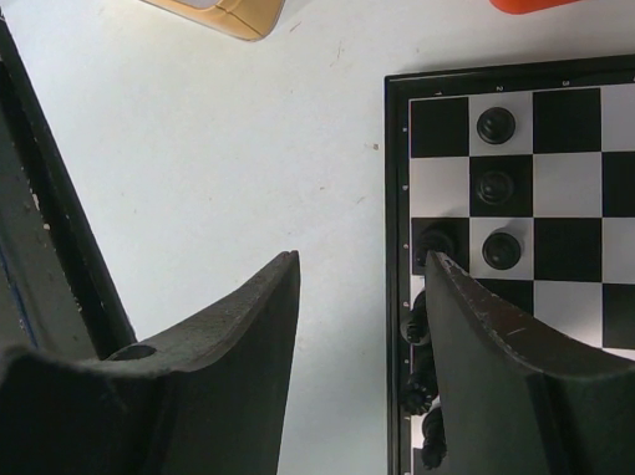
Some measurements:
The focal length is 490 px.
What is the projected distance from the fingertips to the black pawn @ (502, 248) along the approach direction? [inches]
Looks like 2.8 in.
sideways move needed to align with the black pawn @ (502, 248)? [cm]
Roughly 7.7 cm to the right.
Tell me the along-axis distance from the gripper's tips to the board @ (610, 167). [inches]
Close to 3.9 in.
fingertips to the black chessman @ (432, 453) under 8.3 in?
yes
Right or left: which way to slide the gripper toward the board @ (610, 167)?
It's right for the board @ (610, 167).
